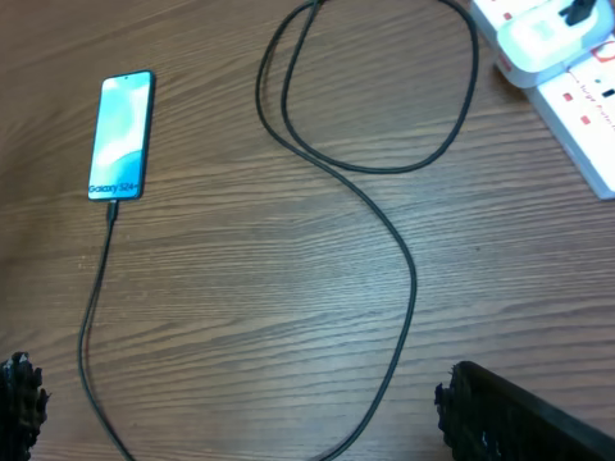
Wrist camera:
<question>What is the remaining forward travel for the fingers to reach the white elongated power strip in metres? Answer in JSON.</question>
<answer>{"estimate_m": 0.245}</answer>
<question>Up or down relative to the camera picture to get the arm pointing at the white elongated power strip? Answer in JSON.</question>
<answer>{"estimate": "up"}</answer>
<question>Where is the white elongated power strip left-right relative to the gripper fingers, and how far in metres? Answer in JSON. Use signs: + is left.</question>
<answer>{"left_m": -0.257}</answer>
